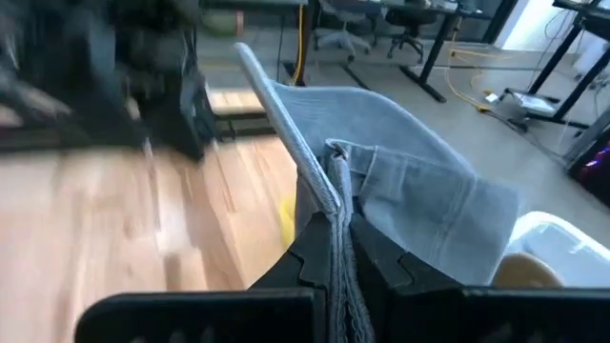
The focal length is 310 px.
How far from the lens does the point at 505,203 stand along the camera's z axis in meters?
0.170

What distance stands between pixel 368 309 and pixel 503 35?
19.233 ft

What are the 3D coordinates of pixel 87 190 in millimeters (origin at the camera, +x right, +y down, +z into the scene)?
(-316, 25, 432)

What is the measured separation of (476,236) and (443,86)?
11.677 feet

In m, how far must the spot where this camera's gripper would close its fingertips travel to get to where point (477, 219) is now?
0.098

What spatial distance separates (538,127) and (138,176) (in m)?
3.451

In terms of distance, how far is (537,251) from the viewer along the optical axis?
1.132 ft

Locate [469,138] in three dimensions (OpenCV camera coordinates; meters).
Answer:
(1.324, -0.283, 2.563)

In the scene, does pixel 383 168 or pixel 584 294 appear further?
pixel 383 168

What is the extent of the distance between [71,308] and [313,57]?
10.616 feet

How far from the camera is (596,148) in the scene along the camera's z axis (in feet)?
7.368

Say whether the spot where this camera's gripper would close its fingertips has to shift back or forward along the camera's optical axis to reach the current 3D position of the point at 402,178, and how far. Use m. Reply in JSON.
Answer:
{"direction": "forward", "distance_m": 0.059}

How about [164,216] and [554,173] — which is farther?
[554,173]

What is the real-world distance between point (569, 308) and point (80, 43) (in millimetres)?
239

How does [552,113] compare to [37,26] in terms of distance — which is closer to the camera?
[37,26]

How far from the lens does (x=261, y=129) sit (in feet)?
2.004

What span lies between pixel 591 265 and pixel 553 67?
141.77 inches

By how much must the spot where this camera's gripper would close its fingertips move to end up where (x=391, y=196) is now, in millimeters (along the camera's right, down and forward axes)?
(32, -6, 56)

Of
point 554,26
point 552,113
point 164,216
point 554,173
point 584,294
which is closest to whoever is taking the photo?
point 584,294

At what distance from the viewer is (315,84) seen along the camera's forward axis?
2770mm

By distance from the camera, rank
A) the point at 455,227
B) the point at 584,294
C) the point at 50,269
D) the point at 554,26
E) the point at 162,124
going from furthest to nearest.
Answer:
the point at 554,26 > the point at 50,269 > the point at 162,124 > the point at 455,227 > the point at 584,294

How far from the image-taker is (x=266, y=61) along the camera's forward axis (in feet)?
9.781

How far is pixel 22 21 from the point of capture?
0.170 metres

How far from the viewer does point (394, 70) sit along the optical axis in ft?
11.173

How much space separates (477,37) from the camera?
475.3 centimetres

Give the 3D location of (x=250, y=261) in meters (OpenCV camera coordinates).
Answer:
(-0.078, 0.115, 0.397)

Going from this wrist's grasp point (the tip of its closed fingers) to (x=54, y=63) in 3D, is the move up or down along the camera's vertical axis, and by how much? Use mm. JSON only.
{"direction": "up", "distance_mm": 84}
